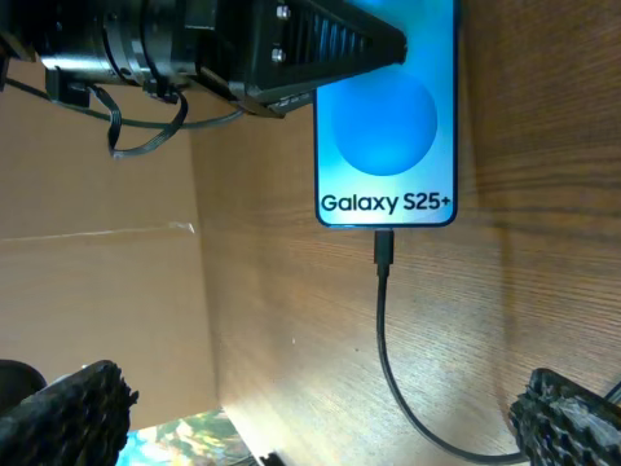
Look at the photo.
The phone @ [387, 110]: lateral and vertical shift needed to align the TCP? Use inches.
right: 1.2 inches, then up: 1.5 inches
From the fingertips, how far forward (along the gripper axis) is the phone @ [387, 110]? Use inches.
roughly 6.2 inches
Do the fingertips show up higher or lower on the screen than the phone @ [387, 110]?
lower
